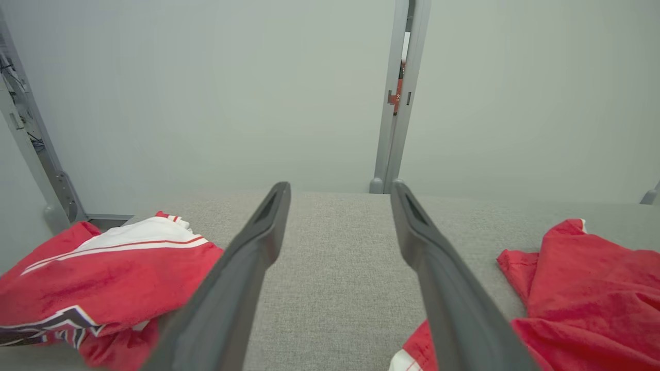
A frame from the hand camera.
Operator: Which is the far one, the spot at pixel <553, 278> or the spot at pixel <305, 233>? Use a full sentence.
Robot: Of the spot at pixel <553, 278> and the spot at pixel <305, 233>, the more distant from the viewpoint is the spot at pixel <305, 233>.
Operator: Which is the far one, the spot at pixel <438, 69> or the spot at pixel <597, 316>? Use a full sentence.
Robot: Of the spot at pixel <438, 69> and the spot at pixel <597, 316>, the more distant from the viewpoint is the spot at pixel <438, 69>.
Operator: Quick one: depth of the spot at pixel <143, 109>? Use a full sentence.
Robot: The image puts the spot at pixel <143, 109> at a depth of 673mm.
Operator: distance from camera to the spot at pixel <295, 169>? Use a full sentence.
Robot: The estimated depth of the spot at pixel <295, 169> from the camera is 762mm.
